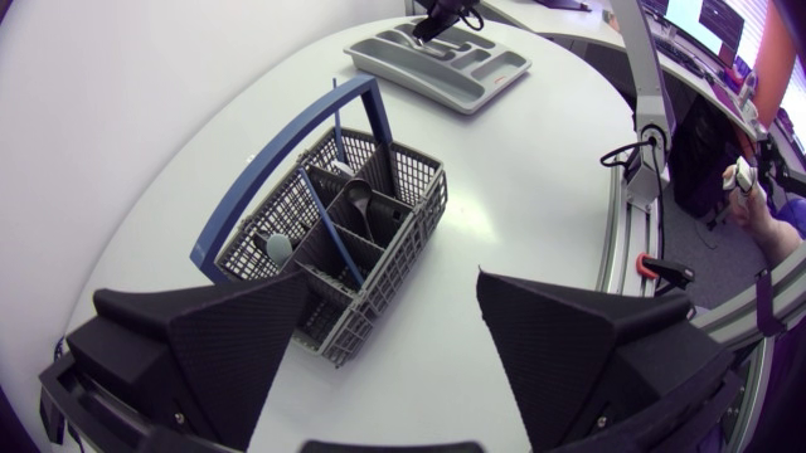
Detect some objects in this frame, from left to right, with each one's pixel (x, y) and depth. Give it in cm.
- blue plastic stick: [228, 210], 15.9 cm
- gray cutlery tray: [471, 68], 52.8 cm

